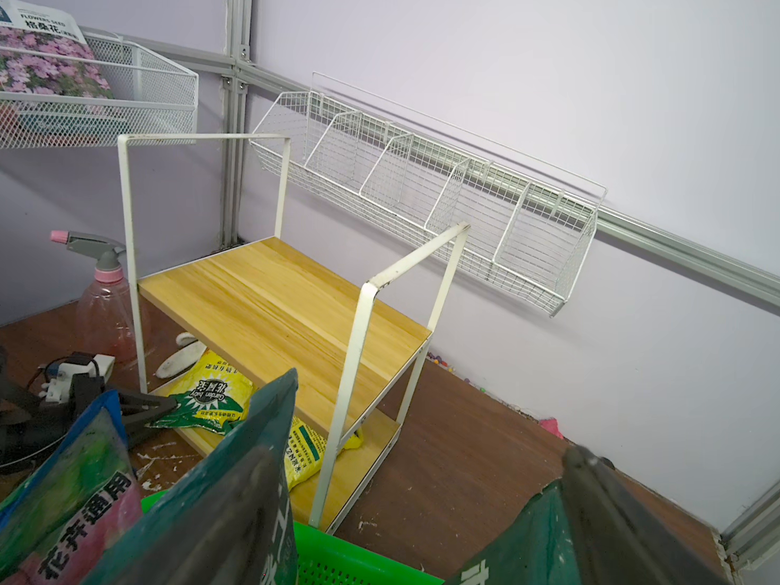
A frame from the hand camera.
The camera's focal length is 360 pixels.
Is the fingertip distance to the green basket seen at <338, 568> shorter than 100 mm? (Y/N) N
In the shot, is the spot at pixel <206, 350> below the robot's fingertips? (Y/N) N
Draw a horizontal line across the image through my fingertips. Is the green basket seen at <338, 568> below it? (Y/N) Y
